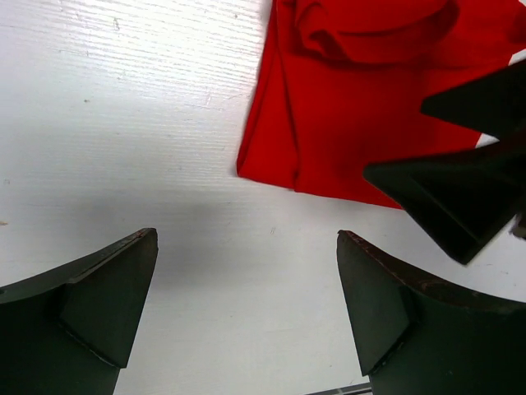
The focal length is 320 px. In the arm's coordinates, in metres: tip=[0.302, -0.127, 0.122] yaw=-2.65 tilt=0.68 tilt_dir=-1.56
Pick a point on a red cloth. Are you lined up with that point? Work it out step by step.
Red cloth: at (349, 70)
Going straight down, the gripper lands at: (200, 182)
Gap right in the picture ≈ 0.118 m
Gap up in the picture ≈ 0.083 m
Picture right, in the arm's axes = (cos(yaw), sin(yaw)) = (cos(-2.65), sin(-2.65)) = (-0.882, -0.472)
Picture up, in the arm's axes = (-sin(yaw), cos(yaw)) = (0.472, -0.882)
Move = gap right × picture right + gap up × picture up = 0.118 × (-0.882, -0.472) + 0.083 × (0.472, -0.882) = (-0.065, -0.129) m
Target = tip + move = (0.302, -0.127) + (-0.065, -0.129) = (0.237, -0.256) m
Distance to move = √((-0.065)² + (-0.129)²) = 0.144 m
Lined up (within 0.02 m)? 0.144 ≥ 0.02, so no
